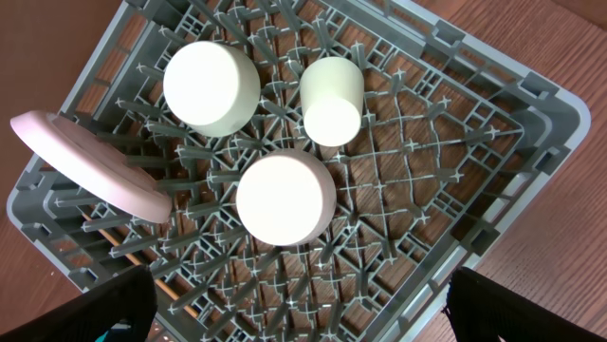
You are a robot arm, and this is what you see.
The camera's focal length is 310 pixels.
When the grey lattice plastic dish rack near (365,281) is moved to the small white cup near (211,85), does it go right or left in the photo?
Options: left | right
-> left
To land on the small white cup, should the grey lattice plastic dish rack near (365,281) move up or down on screen?
Options: down | up
-> up
With an aperture of 300 millimeters, is the gripper wide enough for the small white cup?
Options: No | Yes
-> Yes
